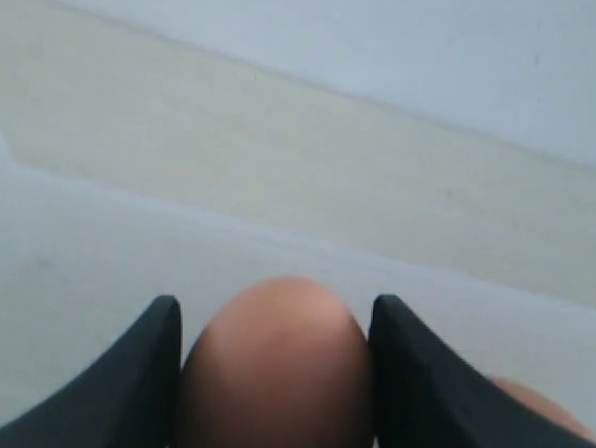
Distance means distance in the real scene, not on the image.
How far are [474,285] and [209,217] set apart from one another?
0.126 m

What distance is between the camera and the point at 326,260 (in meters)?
0.240

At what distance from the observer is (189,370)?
0.106 metres

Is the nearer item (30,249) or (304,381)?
(304,381)

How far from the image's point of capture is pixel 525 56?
262 millimetres

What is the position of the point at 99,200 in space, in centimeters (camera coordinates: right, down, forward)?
(-10.0, -1.2, 26.1)

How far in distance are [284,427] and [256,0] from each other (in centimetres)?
27.8

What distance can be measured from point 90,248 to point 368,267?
126 millimetres

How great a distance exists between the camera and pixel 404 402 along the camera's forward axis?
97 millimetres

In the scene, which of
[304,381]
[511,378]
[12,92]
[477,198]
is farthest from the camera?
[12,92]

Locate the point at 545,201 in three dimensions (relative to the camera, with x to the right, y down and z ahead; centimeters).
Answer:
(12.5, -1.2, 27.2)

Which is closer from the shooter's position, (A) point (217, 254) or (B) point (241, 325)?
(B) point (241, 325)

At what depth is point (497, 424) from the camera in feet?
0.239

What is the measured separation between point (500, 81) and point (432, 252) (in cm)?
10.3

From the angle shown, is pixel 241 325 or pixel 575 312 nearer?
pixel 241 325

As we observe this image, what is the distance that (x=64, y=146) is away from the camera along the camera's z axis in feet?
0.961

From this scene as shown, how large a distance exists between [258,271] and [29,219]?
0.377 feet

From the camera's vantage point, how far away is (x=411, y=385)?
3.64 inches

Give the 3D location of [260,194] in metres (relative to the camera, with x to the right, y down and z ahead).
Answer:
(-0.019, -0.015, 0.270)

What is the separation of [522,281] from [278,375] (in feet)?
0.563

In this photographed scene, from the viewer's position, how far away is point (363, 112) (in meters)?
0.324

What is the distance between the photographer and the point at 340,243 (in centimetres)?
24.8

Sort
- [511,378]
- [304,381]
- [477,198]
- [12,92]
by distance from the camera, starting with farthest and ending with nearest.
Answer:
[12,92] → [477,198] → [511,378] → [304,381]
